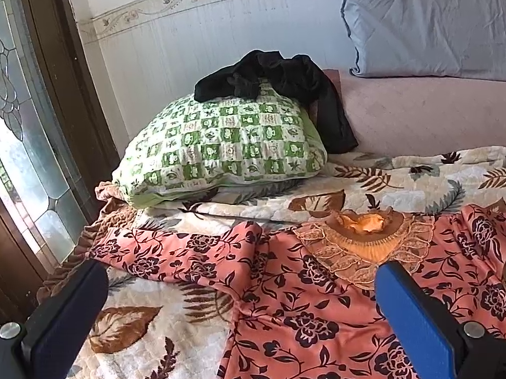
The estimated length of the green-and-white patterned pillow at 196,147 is 51 cm.
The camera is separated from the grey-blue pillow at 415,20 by 73 cm.
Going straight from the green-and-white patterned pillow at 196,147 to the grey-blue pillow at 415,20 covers 72 cm.
